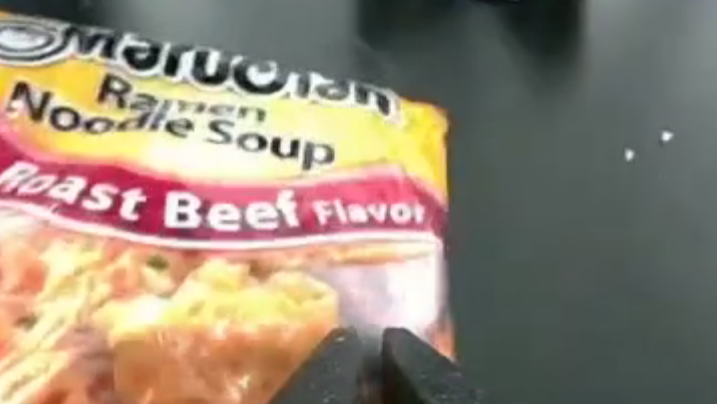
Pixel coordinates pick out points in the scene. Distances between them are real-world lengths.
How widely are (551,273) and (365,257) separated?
71mm

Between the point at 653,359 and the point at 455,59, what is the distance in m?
0.109

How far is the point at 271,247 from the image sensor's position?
11.8 cm

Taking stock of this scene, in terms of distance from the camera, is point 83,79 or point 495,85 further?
point 495,85

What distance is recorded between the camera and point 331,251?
121mm

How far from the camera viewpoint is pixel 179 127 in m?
0.134

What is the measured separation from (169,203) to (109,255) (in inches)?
0.60

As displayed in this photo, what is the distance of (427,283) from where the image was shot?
0.122m

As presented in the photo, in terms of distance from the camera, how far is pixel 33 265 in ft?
0.352

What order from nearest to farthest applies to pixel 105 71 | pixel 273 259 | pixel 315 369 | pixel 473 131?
pixel 315 369, pixel 273 259, pixel 105 71, pixel 473 131

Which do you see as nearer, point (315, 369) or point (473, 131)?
point (315, 369)

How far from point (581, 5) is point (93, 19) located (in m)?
0.172

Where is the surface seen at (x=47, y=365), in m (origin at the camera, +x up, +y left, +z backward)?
(-0.026, 0.050, -0.099)

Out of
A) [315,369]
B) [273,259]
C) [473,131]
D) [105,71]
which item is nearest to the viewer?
[315,369]

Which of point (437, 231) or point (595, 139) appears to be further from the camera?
point (595, 139)

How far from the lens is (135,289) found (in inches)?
4.24

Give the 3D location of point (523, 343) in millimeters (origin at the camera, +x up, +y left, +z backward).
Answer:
(-34, -40, -158)

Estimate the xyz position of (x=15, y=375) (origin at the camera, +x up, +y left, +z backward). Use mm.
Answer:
(-27, 54, -97)

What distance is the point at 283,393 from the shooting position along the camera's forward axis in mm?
77

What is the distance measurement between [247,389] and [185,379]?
1.0cm

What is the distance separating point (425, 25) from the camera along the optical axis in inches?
8.82

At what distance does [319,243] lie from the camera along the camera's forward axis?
0.398 ft

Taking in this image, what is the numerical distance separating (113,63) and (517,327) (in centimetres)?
11.3
